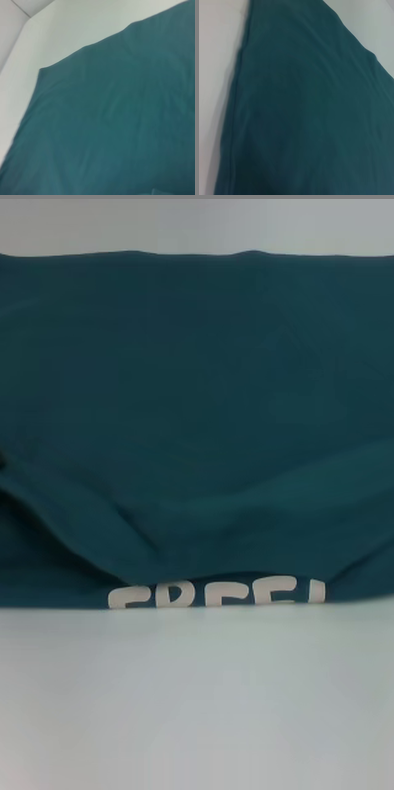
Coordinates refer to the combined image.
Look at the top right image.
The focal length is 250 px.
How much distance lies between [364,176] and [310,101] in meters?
0.139

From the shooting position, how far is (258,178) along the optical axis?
0.227 m

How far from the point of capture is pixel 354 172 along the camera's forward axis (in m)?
0.346

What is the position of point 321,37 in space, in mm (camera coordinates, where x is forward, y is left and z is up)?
(426, -43, 103)

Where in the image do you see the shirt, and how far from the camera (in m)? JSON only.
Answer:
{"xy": [328, 122], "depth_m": 0.345}

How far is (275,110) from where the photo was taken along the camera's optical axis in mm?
278

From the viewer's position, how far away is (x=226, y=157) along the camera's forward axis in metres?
0.211

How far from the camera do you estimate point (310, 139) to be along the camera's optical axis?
30.3 cm

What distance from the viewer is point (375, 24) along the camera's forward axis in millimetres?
689

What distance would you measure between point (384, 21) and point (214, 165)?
0.729m

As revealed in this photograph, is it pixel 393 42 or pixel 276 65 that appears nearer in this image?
pixel 276 65

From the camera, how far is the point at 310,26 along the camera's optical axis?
1.346 ft

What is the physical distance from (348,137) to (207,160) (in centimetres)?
22.6

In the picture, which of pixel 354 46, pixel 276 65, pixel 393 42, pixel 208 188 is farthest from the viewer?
pixel 393 42

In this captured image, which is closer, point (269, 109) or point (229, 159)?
point (229, 159)

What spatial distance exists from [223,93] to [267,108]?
0.170ft

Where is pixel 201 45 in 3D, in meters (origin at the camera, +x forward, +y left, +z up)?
(0.239, 0.091, 0.050)

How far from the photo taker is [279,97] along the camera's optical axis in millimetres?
290
